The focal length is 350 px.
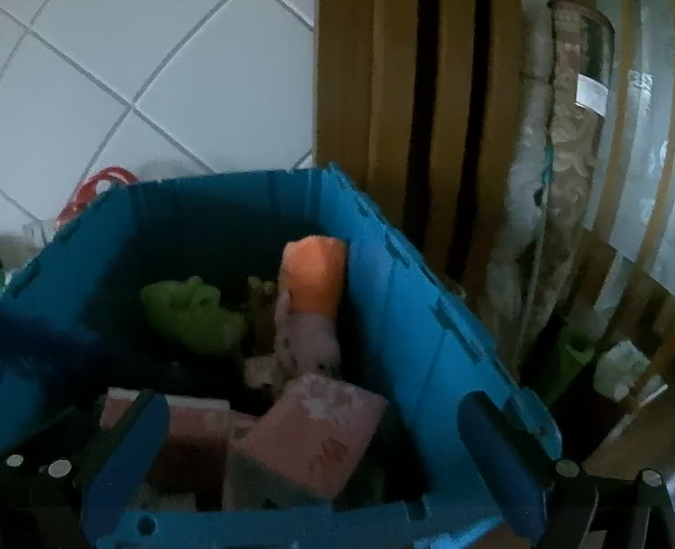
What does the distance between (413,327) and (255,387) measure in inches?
11.05

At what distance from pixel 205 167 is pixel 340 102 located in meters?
0.35

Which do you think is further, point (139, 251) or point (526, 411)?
point (139, 251)

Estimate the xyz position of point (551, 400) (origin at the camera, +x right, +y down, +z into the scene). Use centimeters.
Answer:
(75.6, 42.6, 100.0)

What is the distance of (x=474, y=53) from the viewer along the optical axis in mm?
668

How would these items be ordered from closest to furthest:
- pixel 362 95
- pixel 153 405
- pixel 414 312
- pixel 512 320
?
pixel 153 405, pixel 414 312, pixel 362 95, pixel 512 320

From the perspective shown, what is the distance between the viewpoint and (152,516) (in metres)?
0.10

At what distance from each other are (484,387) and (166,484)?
31.2 cm

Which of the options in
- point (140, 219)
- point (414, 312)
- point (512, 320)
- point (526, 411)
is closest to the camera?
point (526, 411)

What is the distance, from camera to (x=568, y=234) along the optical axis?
87.4 centimetres

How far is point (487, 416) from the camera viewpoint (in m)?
0.09

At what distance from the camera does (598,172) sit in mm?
818

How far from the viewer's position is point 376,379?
35.7 cm

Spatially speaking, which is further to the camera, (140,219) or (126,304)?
(140,219)

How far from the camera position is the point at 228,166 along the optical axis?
2.599ft

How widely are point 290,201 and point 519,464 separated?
0.59 metres

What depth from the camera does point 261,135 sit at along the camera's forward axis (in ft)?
2.54

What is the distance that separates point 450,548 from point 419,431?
0.11 m

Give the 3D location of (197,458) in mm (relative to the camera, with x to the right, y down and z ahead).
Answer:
(-123, 163, 263)

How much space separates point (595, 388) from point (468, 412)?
1.14 meters

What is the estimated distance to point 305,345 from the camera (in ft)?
1.33

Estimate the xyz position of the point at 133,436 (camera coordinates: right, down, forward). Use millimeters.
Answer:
(-56, 45, 78)
